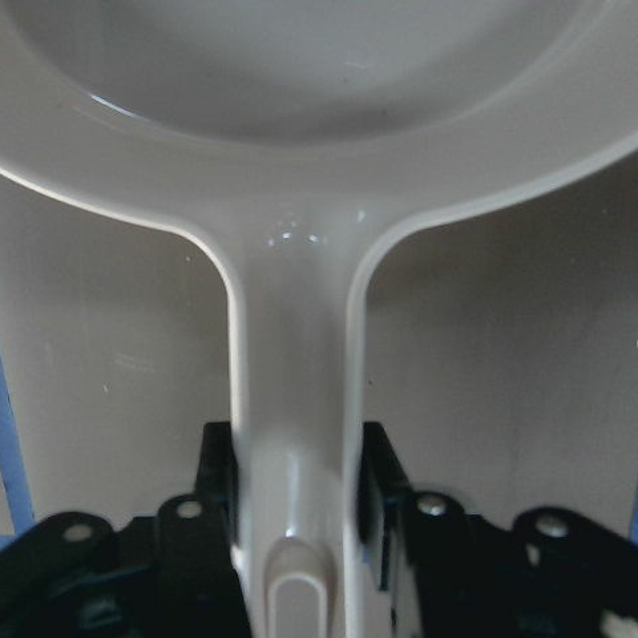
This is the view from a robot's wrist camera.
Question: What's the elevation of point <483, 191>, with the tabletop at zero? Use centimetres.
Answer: 5.5 cm

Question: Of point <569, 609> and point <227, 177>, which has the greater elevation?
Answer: point <569, 609>

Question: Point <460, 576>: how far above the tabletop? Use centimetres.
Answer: 12.3 cm

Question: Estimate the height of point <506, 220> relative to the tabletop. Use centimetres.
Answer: 0.0 cm

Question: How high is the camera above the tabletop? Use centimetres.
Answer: 19.7 cm

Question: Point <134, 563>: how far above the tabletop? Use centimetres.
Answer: 11.9 cm

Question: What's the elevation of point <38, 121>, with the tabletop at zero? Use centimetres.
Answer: 3.6 cm

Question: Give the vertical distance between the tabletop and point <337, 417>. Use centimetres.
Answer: 6.7 cm

